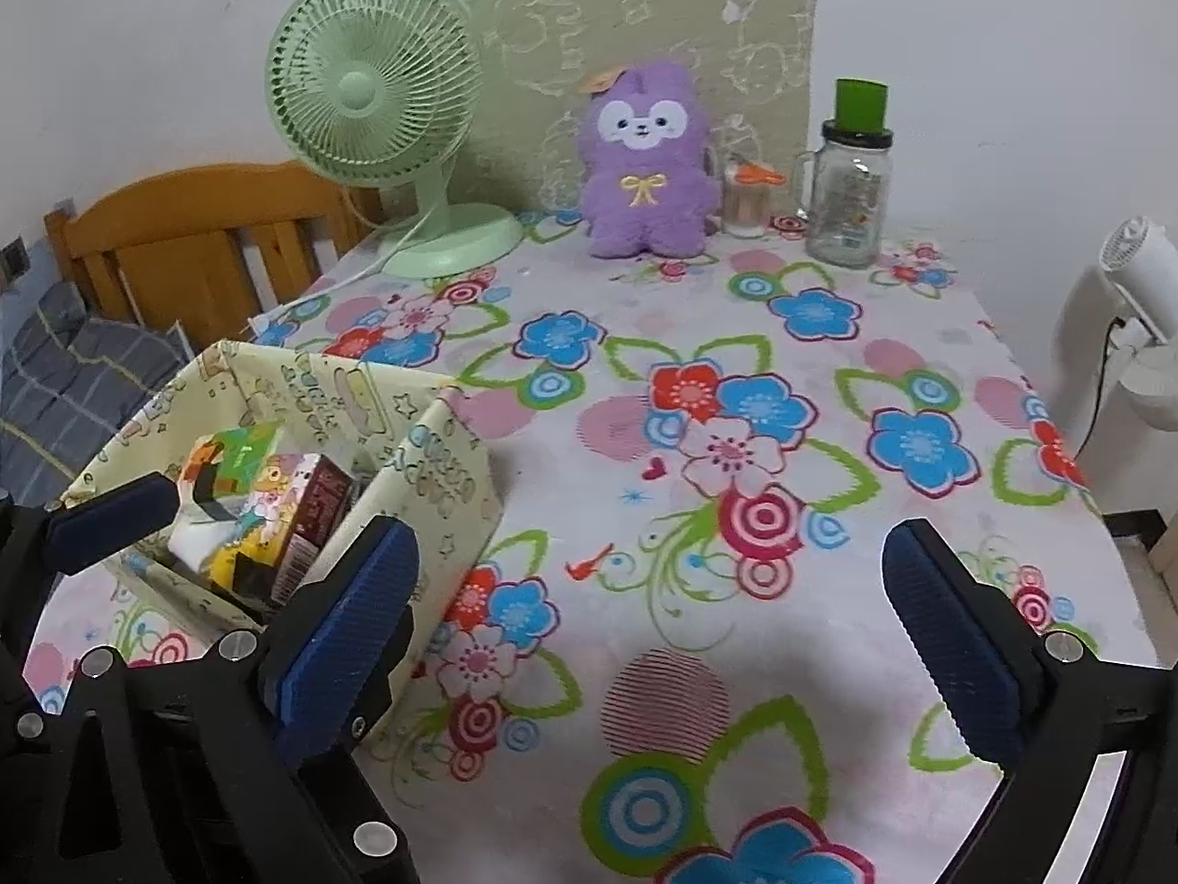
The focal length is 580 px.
Trimming the picture from its left side, which would disappear sooner: the green desk fan at (376, 69) or the purple plush toy at (650, 195)? -> the green desk fan
Looking through the back of a transparency of this image, is the green desk fan at (376, 69) on the right or left of the purple plush toy at (650, 195)? -> right
